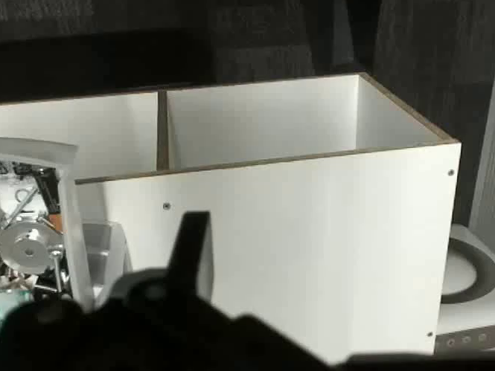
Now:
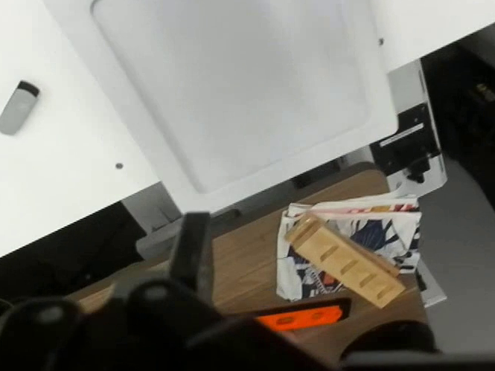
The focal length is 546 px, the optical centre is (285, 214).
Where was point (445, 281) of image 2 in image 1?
out of view
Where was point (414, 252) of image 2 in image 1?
out of view
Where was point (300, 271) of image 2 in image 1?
out of view
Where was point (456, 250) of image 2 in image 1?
out of view
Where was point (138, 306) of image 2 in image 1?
on the gripper
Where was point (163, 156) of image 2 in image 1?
out of view
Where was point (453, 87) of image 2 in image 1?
hidden
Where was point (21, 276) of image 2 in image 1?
out of view
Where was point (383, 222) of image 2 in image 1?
out of view
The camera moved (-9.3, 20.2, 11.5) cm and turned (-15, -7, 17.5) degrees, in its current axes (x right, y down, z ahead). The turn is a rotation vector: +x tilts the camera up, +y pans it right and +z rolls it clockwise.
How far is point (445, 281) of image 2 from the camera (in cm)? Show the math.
Match in image 1: out of view, so can't triangulate
Depth ≈ 133.6 cm
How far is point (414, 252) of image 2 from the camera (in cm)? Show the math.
Match in image 1: out of view, so can't triangulate
Depth ≈ 84.9 cm
